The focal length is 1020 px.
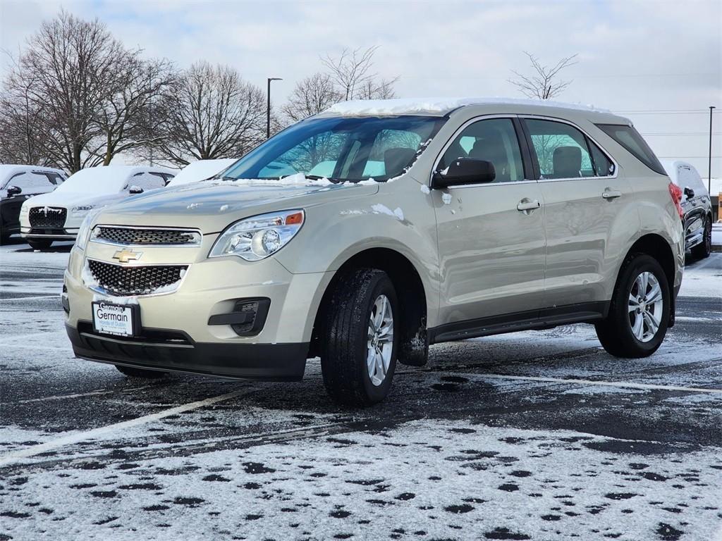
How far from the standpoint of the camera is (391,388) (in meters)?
6.34

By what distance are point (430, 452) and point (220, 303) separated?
1343mm

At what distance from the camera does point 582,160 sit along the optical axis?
732 cm

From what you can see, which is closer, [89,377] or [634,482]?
[634,482]

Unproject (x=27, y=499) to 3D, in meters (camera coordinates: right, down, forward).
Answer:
(-1.26, 0.87, 3.88)

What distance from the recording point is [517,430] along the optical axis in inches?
204

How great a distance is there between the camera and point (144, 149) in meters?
51.9

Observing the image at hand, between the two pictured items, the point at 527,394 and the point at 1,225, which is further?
the point at 1,225

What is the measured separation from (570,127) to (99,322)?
375 centimetres

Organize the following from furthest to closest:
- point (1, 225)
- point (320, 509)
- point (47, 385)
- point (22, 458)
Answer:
point (1, 225) > point (47, 385) > point (22, 458) > point (320, 509)

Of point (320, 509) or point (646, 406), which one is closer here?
point (320, 509)

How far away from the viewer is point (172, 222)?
5.38 meters

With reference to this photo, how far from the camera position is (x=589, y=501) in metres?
3.93

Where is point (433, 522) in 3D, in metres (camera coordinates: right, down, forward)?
(0.26, 0.90, 3.65)

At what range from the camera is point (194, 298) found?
5234 millimetres

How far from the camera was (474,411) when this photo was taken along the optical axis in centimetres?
566

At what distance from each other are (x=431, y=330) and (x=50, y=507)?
2.79 meters

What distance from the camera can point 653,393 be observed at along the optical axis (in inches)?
247

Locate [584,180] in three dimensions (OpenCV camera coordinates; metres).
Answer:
(1.57, -0.63, 7.20)

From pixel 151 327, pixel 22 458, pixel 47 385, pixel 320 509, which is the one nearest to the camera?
pixel 320 509

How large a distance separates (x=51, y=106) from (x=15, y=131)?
6.78ft

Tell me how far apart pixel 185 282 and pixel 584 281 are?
3.08 meters

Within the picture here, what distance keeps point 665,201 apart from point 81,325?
4553mm
